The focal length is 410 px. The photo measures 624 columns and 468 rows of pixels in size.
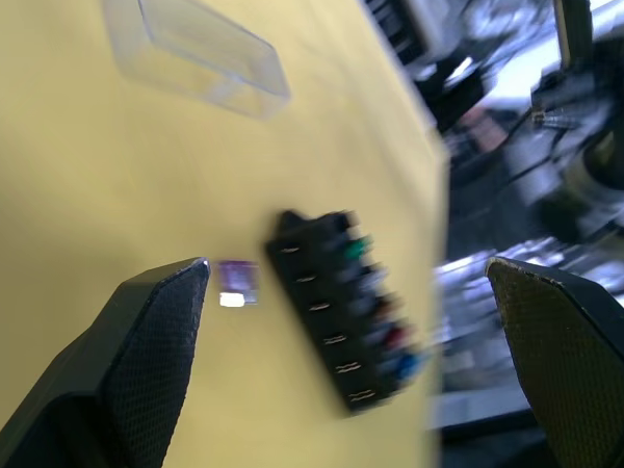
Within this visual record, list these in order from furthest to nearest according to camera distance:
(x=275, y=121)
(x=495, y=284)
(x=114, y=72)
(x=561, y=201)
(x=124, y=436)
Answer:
(x=561, y=201) → (x=275, y=121) → (x=114, y=72) → (x=495, y=284) → (x=124, y=436)

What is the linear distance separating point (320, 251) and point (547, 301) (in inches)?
4.59

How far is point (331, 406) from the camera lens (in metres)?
0.185

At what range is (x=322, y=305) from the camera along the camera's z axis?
0.620ft

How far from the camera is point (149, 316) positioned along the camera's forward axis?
0.067 meters

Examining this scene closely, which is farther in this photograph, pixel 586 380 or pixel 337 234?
pixel 337 234

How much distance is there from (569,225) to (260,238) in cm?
32.5

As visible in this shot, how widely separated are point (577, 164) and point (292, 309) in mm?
293

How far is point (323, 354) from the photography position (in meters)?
0.191

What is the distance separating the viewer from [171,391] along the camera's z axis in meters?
0.076

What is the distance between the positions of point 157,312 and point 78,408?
0.063 ft

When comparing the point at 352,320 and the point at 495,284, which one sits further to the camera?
the point at 352,320

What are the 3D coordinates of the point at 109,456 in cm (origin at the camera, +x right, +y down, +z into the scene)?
(-3.0, 3.3, 6.0)

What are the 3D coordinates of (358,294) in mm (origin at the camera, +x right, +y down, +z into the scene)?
(21, 28, 188)

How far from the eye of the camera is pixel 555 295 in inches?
2.92

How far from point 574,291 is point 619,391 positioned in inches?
0.70

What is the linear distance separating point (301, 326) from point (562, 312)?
134 mm

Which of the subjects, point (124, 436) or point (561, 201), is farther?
point (561, 201)

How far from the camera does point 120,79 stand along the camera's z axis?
0.158 meters

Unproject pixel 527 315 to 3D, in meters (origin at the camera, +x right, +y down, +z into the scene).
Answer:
(0.044, 0.017, 0.084)

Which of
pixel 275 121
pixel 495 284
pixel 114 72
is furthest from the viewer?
pixel 275 121

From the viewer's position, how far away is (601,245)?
398 millimetres

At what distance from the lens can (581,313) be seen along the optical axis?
67mm
